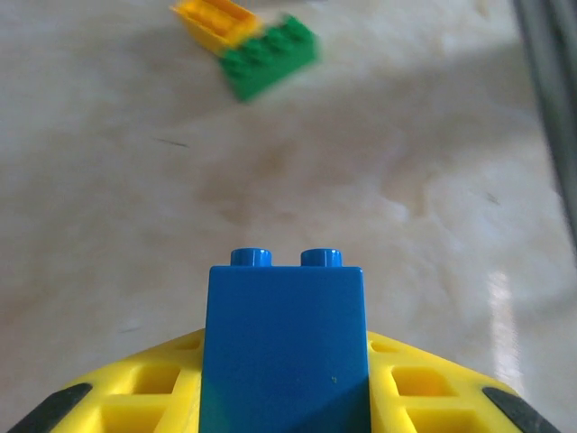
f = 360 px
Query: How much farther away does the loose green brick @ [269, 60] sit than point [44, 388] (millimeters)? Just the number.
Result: 48
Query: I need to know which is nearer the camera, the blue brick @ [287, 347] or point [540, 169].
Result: blue brick @ [287, 347]
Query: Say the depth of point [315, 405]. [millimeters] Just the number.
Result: 63
